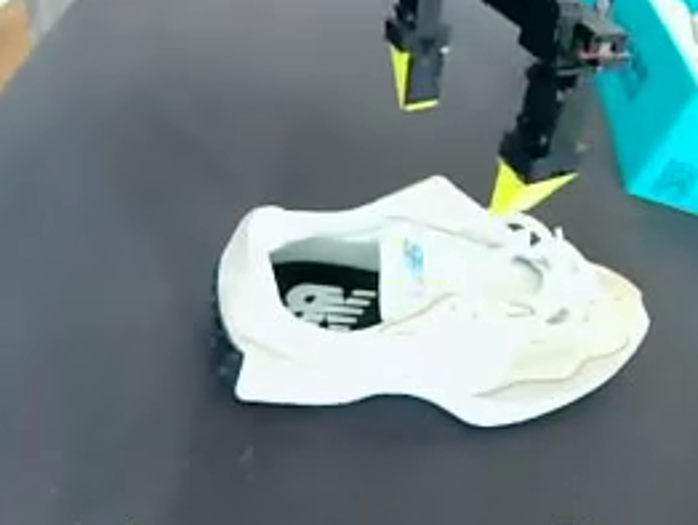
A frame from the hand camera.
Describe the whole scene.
A white sneaker lies on a dark, flat surface with its toe pointing to the right. Above it are black mechanical gripper fingers with yellow tips, one of them close to the laces. Part of a turquoise box-like object is visible in the upper right corner.
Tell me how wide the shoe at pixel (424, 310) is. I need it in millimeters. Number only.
132
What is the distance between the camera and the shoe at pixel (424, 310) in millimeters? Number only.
285
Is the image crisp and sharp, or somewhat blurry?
Somewhat blurry
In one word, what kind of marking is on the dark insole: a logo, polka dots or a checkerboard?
Logo
